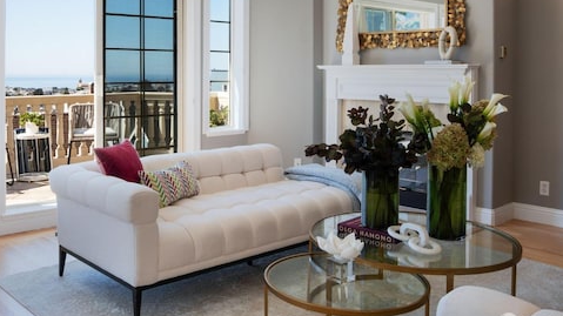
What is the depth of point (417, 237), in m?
2.656
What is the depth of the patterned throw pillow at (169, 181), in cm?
362.9
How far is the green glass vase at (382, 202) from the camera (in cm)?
287.9
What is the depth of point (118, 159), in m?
3.408
